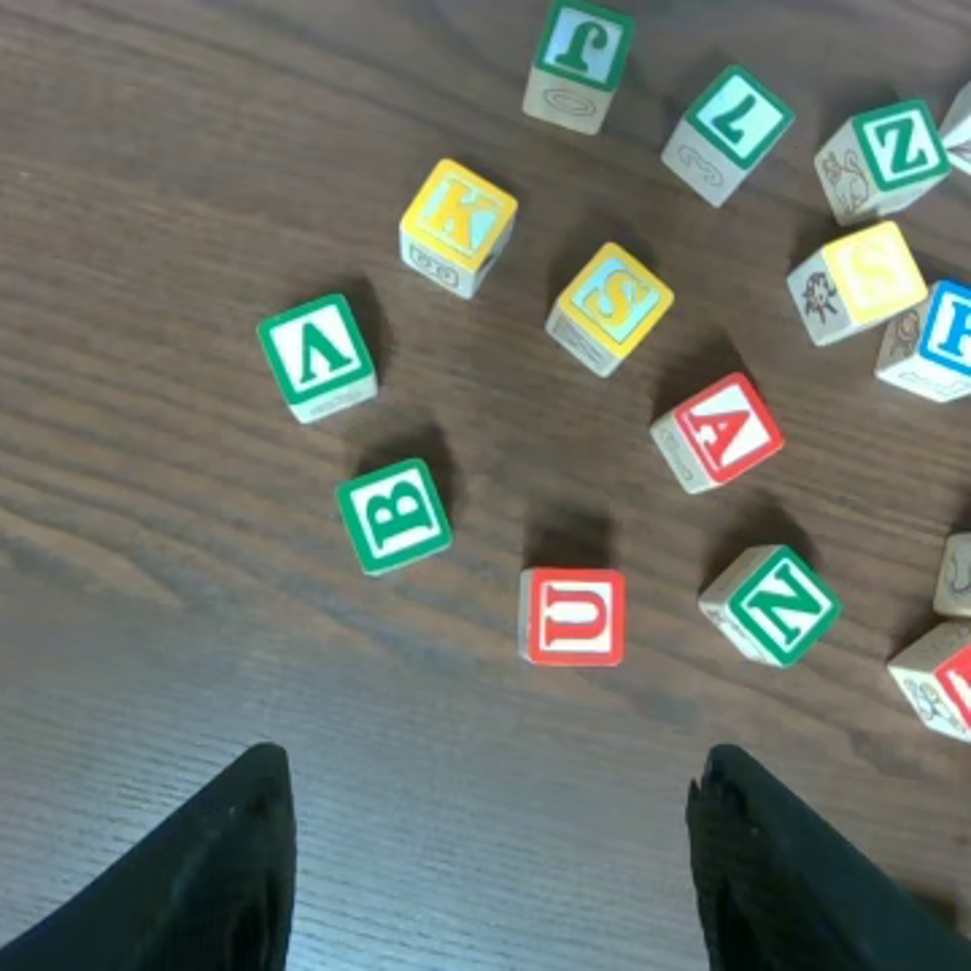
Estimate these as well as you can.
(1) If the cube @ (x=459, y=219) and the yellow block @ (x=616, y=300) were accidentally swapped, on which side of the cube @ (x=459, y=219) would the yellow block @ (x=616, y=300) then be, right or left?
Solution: left
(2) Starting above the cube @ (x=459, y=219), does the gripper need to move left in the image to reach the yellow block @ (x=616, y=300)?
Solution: no
